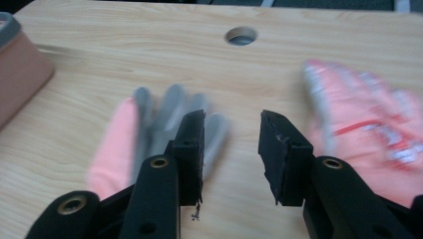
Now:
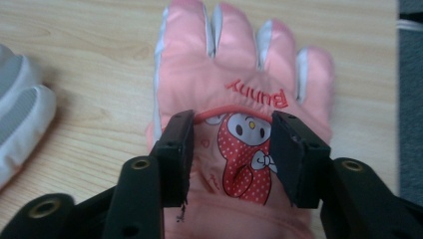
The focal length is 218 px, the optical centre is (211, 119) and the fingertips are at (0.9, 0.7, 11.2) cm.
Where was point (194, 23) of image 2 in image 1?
[333, 75]
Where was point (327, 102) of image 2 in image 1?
out of view
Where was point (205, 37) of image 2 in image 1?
[342, 82]
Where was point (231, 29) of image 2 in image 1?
[353, 78]
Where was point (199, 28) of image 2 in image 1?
[336, 77]
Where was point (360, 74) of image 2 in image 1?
out of view
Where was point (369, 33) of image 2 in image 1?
out of view
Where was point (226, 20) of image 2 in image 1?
[348, 73]
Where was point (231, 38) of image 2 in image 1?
[356, 83]
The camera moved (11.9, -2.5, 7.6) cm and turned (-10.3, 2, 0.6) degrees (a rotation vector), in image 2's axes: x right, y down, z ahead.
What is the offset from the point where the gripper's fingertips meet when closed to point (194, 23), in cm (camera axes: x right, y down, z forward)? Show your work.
Same point in image 1: (333, 75)
Lens distortion: small
Without the rotation = (333, 75) rotated by (10.3, -2, -0.6) degrees = (329, 32)
Parallax in x = 329 − 194 = 135 px
Pixels from centre = 329 − 211 = 118 px
Depth = (focal length × move right − pixels from centre × move ahead) / parallax = (218 × 11.9 − 118 × 7.6) / 135 = (2594.2 − 896.8) / 135 = 1697.4 / 135 = 12.6 cm
Right of the camera = (x − centre x) × depth / focal length = (194 − 211) × 12.6 / 218 = -1.0 cm
Down from the camera = (y − centre y) × depth / focal length = (23 − 119) × 12.6 / 218 = -5.5 cm
From the fingertips = (right, down, depth) − fingertips = (-1.0, -5.5, 12.6) − (0.9, 0.7, 11.2) = (-1.9, -6.2, 1.4) cm
Between the fingers? no
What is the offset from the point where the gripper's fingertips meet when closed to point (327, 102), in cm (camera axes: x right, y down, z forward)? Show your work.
Same point in image 1: out of view, so can't triangulate
Estimated depth ≈ 12.1 cm
Right of the camera = (x − centre x) × depth / focal length = (327 − 211) × 12.1 / 218 = 6.4 cm
Down from the camera = (y − centre y) × depth / focal length = (102 − 119) × 12.1 / 218 = -0.9 cm
From the fingertips = (right, down, depth) − fingertips = (6.4, -0.9, 12.1) − (0.9, 0.7, 11.2) = (5.5, -1.6, 0.9) cm
Between the fingers? no
